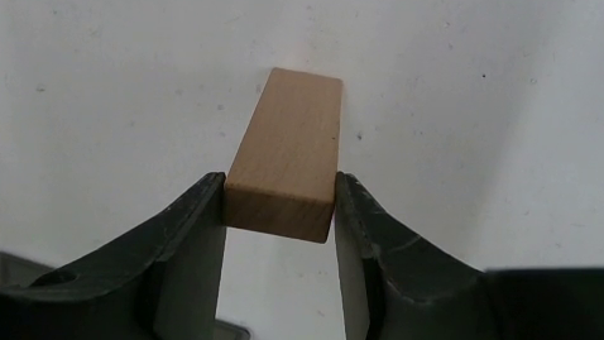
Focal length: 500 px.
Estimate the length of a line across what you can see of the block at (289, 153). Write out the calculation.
Actual size ≈ 2.9 cm
Endpoints: (240, 144), (337, 162)
Size in the image = sqrt((337 - 240)^2 + (162 - 144)^2) = 99 px
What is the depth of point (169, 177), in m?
0.24
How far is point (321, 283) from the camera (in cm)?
25.9
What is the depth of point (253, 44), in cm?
20.4
